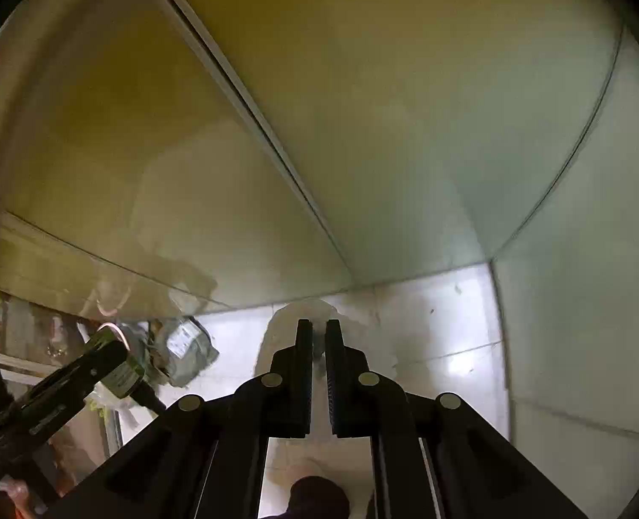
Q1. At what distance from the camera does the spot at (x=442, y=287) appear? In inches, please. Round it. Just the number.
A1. 23

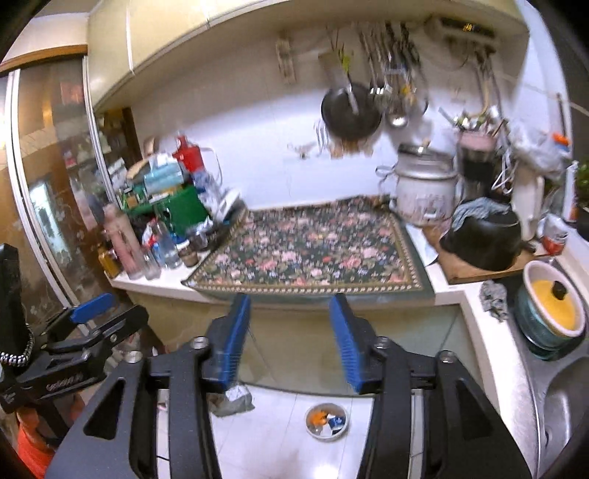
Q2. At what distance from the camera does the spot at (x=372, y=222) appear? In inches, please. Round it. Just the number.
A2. 33

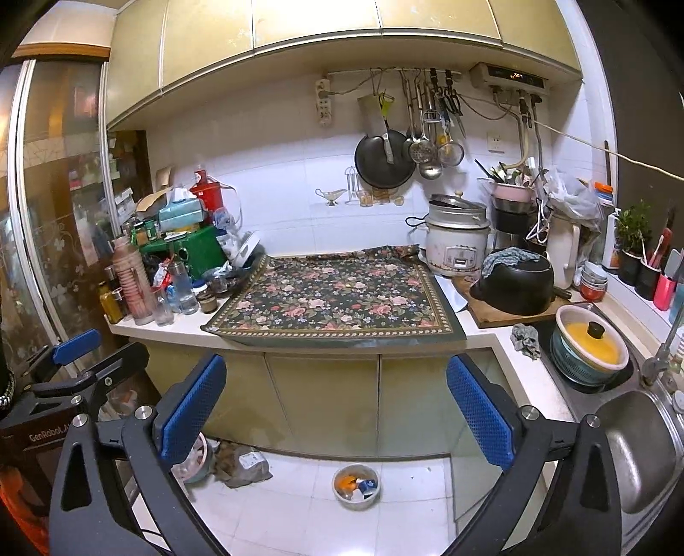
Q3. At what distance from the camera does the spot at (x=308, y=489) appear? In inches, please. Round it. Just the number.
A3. 34

